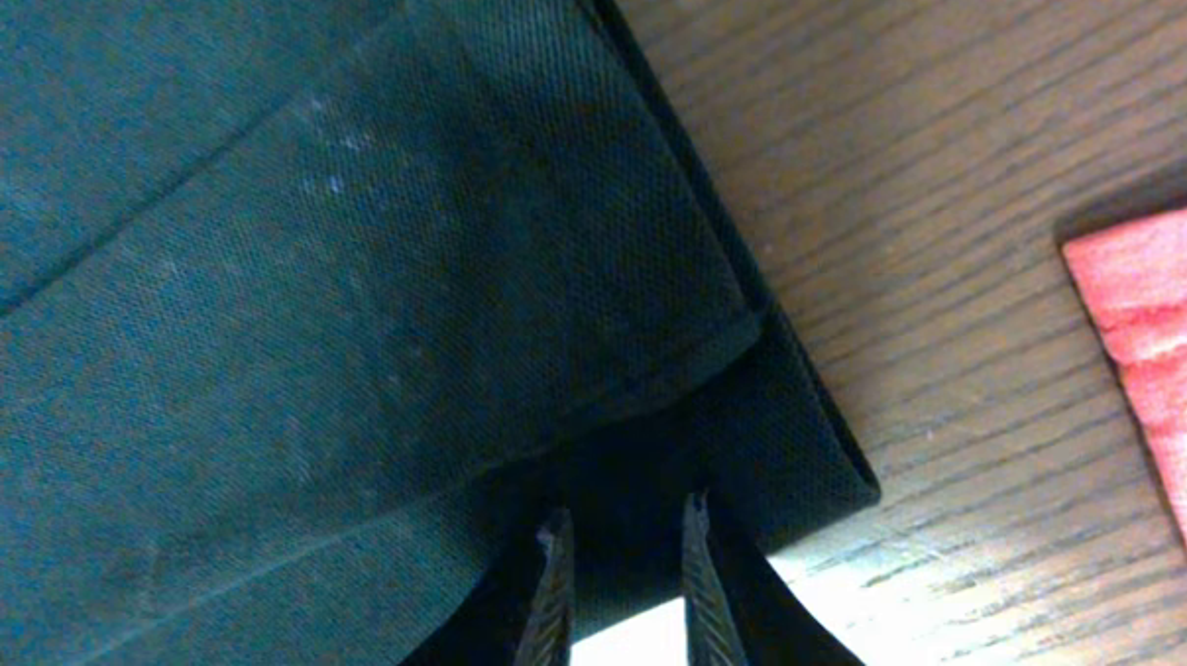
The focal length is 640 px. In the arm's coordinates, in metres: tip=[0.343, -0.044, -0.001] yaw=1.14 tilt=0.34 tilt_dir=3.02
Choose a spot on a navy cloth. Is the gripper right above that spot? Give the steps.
Navy cloth: at (395, 321)
Spot straight below the gripper: (627, 518)
Offset right in the picture ≈ -0.039 m
Offset up in the picture ≈ 0.032 m
Picture right, in the arm's axes = (cos(yaw), sin(yaw)) = (cos(1.14), sin(1.14)) = (0.418, 0.909)
Picture up, in the arm's axes = (-sin(yaw), cos(yaw)) = (-0.909, 0.418)
Move = offset right · picture right + offset up · picture up = -0.039 · (0.418, 0.909) + 0.032 · (-0.909, 0.418) = (-0.045, -0.022) m
Target = tip + move = (0.343, -0.044) + (-0.045, -0.022) = (0.298, -0.066) m
Length of the move = √((-0.045)² + (-0.022)²) = 0.050 m
Lined up (within 0.02 m)? 0.050 ≥ 0.02, so no
